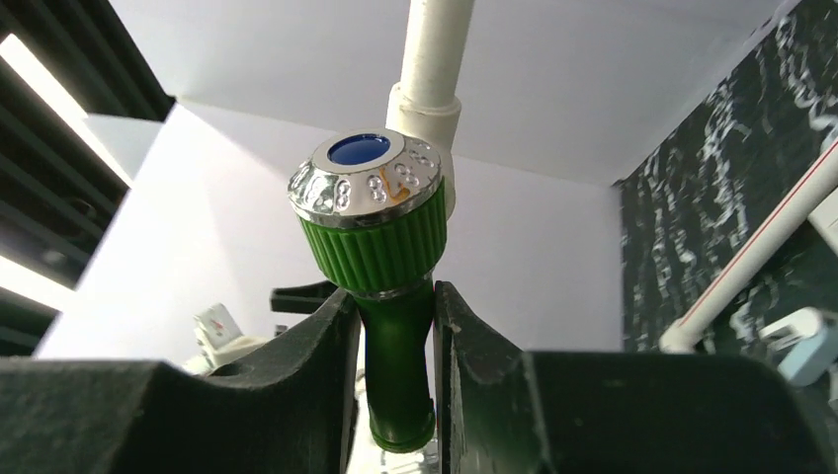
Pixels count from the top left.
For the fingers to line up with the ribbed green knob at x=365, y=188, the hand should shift 4 millimetres to the left.
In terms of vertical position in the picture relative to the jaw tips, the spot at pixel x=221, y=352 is further down.
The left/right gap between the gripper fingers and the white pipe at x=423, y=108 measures 11 millimetres to the right.
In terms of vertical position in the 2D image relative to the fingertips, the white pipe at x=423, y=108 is further up.
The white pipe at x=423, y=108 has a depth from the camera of 187 millimetres.
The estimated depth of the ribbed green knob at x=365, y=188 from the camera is 95 millimetres.
